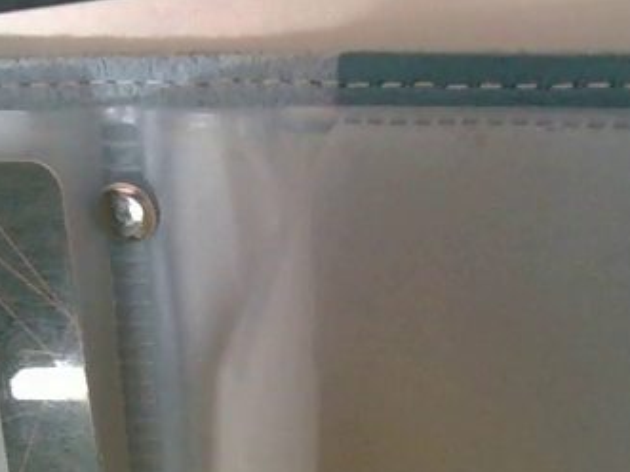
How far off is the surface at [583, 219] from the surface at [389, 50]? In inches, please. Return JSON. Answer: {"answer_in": 1}
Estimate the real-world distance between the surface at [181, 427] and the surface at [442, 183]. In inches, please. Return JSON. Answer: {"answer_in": 2}
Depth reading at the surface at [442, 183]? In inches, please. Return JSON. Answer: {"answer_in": 3}
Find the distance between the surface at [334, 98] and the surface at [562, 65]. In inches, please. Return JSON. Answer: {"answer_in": 1}
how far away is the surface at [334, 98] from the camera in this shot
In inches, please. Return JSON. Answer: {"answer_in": 3}
